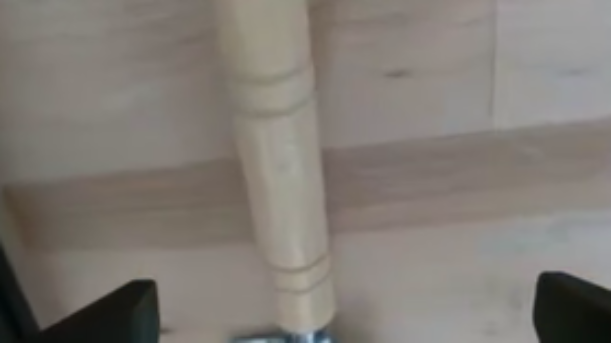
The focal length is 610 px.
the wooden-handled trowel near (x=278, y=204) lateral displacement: left: 12 millimeters
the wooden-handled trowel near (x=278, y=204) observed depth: 152 millimeters
